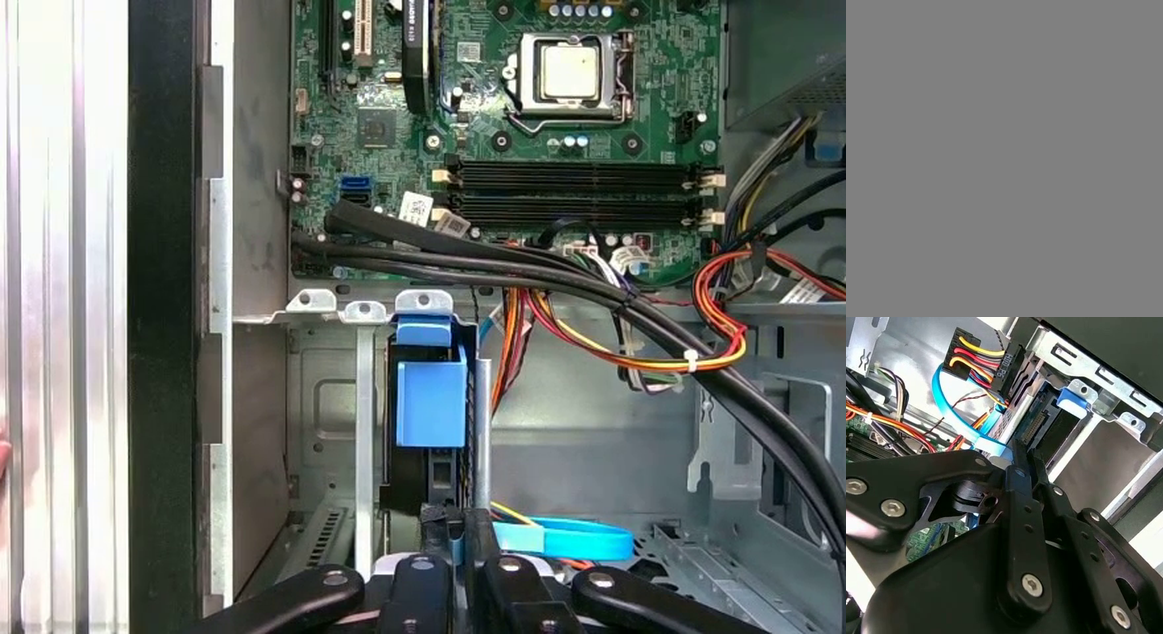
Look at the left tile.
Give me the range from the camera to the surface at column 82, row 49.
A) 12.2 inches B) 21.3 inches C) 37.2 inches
A
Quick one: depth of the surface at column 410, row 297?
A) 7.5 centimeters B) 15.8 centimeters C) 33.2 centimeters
B
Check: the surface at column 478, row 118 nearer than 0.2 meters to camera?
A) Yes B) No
B
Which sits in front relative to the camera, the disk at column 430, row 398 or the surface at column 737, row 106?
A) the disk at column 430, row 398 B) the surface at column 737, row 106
A
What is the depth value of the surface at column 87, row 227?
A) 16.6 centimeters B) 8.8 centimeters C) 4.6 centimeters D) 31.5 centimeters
D
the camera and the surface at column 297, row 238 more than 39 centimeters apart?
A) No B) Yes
A
